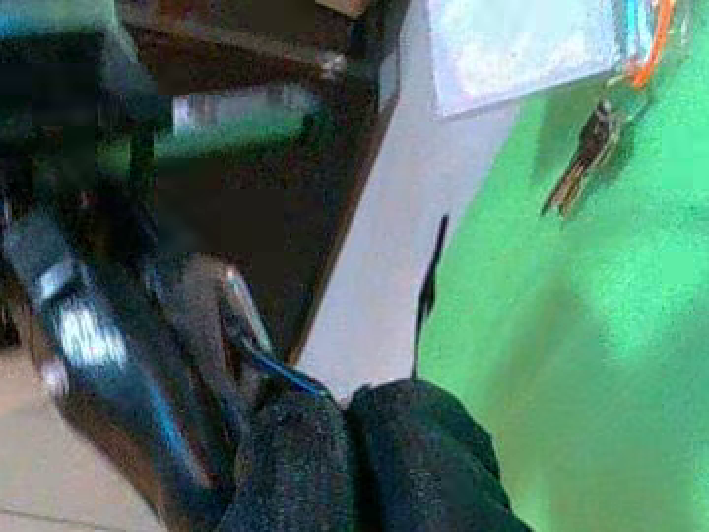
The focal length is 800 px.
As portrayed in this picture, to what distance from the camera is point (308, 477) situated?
7.2cm

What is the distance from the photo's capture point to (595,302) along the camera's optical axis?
12.10 inches

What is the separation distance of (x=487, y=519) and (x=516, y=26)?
286 mm

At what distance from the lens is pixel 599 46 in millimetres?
305

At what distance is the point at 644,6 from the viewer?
29.5cm

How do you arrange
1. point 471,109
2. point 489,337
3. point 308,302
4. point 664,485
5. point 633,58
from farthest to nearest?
point 308,302 > point 489,337 > point 471,109 > point 633,58 > point 664,485

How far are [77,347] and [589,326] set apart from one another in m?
0.232

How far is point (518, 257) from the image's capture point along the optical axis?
0.385 m

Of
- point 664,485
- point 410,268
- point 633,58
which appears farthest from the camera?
point 410,268

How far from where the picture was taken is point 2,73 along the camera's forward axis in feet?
0.447

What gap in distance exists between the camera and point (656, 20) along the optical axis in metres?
0.293

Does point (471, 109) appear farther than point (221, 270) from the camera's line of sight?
Yes

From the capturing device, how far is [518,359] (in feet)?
1.184

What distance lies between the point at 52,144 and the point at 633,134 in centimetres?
23.6

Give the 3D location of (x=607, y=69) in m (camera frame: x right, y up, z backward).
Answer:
(0.091, 0.070, -0.305)

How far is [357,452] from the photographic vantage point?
0.085 metres

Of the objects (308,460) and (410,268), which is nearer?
(308,460)

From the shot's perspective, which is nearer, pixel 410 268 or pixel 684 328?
pixel 684 328

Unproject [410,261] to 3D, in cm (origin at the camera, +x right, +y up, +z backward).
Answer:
(3.9, 0.2, -59.1)

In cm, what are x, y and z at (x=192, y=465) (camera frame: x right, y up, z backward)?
(-2.2, -2.7, -10.5)

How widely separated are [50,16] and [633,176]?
0.219 m

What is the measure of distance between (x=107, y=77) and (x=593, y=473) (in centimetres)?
21.4

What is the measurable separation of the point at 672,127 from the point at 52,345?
0.769 ft
